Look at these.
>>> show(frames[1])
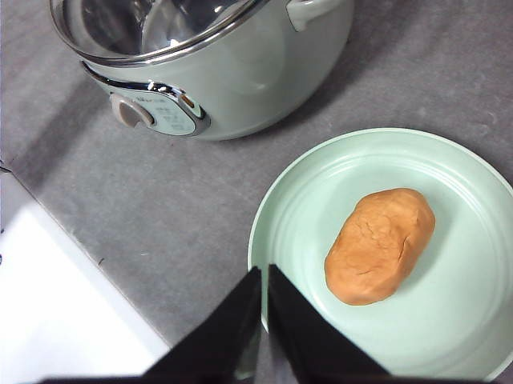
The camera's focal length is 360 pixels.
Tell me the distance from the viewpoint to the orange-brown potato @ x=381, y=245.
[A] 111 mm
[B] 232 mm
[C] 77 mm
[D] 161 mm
B
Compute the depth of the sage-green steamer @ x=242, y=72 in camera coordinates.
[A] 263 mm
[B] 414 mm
A
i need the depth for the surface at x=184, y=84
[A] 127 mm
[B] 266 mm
B
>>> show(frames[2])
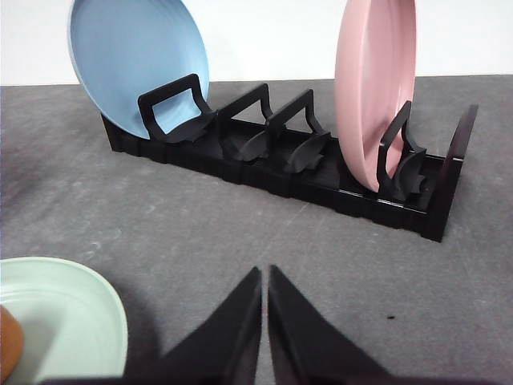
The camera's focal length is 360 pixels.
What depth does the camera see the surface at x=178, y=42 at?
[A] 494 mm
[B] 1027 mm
A
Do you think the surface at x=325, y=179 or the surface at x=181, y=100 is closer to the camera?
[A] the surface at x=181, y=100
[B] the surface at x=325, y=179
B
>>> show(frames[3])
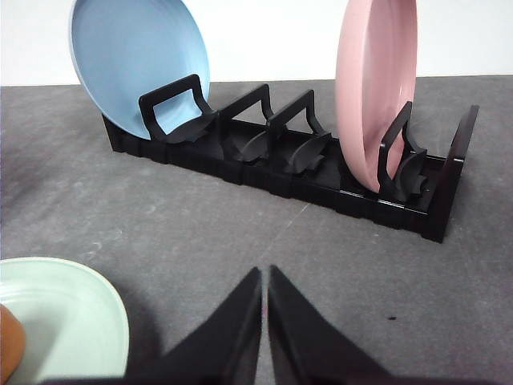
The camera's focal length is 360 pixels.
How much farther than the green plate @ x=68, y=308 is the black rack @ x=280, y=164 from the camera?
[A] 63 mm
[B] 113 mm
B
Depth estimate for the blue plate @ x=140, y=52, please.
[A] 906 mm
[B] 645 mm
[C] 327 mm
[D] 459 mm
D
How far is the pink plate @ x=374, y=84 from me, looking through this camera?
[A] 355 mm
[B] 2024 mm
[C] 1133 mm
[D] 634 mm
A
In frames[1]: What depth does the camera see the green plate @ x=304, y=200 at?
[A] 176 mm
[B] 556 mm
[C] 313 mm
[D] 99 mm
C
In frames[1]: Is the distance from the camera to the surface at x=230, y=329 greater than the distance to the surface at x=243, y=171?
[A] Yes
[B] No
B
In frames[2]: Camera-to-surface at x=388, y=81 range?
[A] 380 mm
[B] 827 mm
A
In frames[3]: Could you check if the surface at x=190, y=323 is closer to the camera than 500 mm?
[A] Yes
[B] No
A
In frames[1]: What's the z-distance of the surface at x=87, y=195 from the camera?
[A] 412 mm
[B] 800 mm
A
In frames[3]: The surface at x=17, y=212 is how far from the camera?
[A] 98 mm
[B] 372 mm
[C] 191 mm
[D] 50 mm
B
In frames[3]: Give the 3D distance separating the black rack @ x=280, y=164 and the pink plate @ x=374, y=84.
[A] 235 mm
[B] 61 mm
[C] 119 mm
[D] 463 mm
C
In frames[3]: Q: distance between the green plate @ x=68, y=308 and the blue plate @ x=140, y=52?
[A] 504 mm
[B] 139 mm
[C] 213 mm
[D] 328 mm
D
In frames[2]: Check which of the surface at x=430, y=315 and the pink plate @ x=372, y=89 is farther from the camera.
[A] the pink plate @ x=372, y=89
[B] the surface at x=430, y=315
A
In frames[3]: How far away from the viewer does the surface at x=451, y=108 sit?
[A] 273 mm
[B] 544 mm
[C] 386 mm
B
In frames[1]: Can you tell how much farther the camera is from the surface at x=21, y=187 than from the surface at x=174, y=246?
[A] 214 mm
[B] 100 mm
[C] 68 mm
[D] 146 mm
B
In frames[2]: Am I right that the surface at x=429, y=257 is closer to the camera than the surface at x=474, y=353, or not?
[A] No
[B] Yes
A
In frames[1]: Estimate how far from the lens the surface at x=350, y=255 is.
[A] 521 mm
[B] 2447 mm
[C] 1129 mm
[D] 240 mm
D
